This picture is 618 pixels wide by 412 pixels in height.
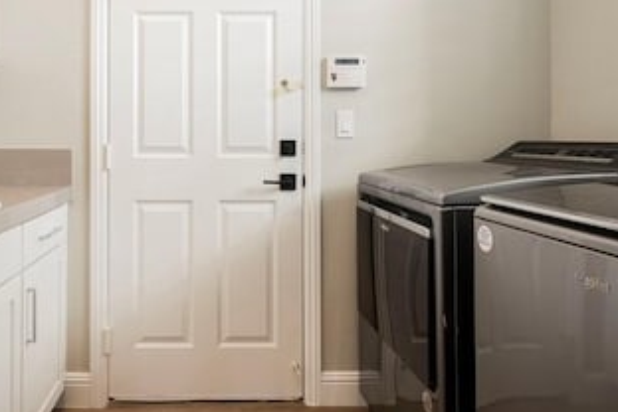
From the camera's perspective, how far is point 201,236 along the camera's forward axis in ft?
7.41

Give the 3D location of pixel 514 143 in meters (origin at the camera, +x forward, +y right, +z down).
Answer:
(2.46, 0.83, -0.28)

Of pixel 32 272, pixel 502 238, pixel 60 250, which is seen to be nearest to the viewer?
pixel 502 238

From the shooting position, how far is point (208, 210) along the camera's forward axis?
2255 millimetres

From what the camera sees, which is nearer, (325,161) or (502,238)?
(502,238)

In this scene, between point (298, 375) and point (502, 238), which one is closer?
point (502, 238)

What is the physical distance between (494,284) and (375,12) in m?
1.37

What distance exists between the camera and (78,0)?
204 centimetres

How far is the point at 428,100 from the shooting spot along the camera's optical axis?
2.39 metres

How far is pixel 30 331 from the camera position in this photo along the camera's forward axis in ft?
5.52

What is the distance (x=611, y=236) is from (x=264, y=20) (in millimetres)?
1593

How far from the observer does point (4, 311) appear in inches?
57.2

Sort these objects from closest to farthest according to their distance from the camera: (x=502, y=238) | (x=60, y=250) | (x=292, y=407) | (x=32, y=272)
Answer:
1. (x=502, y=238)
2. (x=32, y=272)
3. (x=60, y=250)
4. (x=292, y=407)

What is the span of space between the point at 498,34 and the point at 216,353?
1.79m

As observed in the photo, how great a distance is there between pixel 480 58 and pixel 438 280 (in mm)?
1247

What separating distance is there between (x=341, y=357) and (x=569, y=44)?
1.57 meters

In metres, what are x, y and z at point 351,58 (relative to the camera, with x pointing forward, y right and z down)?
(2.28, 0.16, -0.62)

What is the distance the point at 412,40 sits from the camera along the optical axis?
7.71 ft

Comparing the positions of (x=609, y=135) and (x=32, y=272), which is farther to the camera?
(x=609, y=135)

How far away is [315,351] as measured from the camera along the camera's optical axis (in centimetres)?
239

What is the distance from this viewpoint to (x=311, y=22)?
7.32 ft

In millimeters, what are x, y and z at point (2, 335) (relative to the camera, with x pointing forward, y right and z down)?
(1446, -855, 362)

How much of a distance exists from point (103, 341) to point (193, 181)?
0.75 metres
